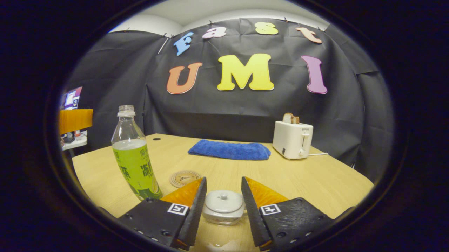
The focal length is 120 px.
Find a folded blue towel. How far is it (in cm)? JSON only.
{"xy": [229, 149], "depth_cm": 53.2}
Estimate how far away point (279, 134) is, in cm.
53.1
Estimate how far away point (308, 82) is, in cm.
47.7
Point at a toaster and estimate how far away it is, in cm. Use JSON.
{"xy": [293, 139], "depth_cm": 40.6}
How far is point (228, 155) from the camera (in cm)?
46.8
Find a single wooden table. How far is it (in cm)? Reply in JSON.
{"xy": [315, 178], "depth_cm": 24.5}
